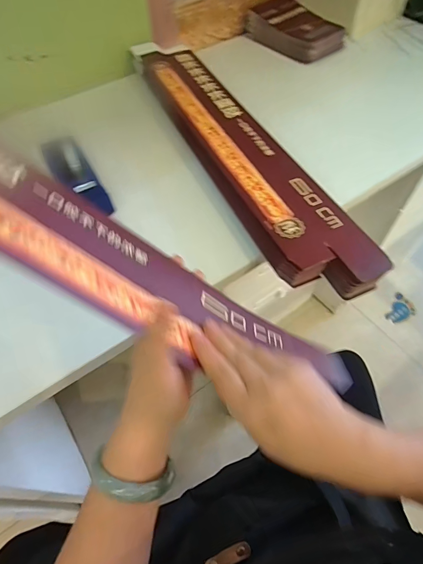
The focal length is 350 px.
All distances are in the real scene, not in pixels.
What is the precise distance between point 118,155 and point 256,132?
0.827 ft

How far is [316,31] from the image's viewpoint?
2.751 ft

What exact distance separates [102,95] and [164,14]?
259mm

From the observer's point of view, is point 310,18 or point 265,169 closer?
point 265,169

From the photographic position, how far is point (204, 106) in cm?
64.7

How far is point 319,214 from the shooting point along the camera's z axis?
1.625 feet

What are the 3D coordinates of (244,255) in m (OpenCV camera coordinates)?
(0.050, -0.040, 0.524)

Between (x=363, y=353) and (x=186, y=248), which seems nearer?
(x=186, y=248)

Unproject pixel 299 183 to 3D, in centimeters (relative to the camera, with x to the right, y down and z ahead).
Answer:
(13.3, -15.0, 52.8)

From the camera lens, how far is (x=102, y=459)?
0.28 m

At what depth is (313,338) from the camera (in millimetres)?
1357

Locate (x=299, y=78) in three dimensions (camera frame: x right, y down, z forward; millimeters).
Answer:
(216, -497, 851)

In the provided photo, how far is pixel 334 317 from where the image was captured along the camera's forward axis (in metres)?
1.31

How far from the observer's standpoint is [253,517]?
48.7 centimetres

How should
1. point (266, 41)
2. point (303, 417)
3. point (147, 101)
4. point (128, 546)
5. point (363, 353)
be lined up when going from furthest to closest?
1. point (363, 353)
2. point (266, 41)
3. point (147, 101)
4. point (128, 546)
5. point (303, 417)

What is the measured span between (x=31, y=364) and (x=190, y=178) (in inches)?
15.56

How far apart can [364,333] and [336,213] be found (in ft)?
3.04

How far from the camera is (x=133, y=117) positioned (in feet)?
2.30

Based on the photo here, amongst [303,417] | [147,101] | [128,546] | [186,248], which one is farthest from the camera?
[147,101]

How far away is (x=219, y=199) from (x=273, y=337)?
0.30m

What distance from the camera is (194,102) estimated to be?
2.140 feet

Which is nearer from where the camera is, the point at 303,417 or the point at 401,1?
the point at 303,417

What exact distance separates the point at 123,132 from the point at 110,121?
1.58 inches
